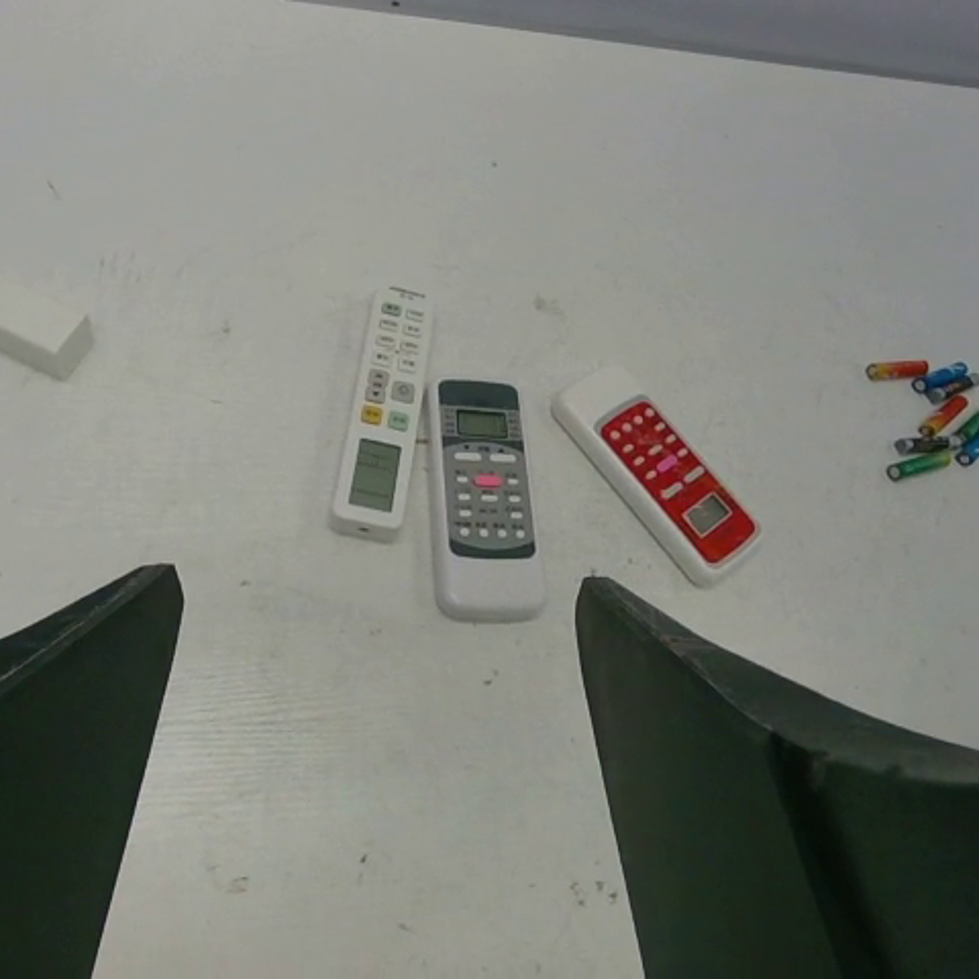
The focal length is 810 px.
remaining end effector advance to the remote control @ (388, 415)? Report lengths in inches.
8.5
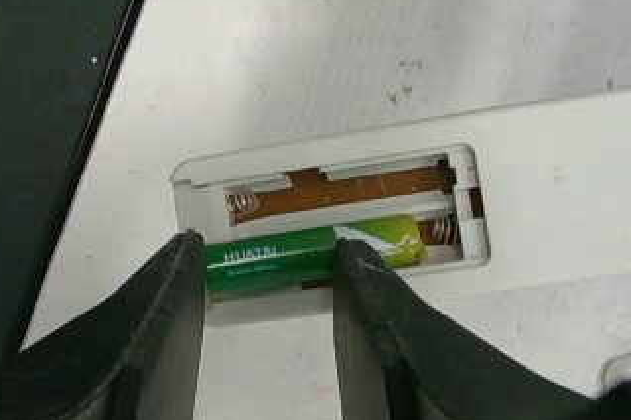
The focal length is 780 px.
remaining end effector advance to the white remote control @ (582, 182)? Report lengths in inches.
0.3
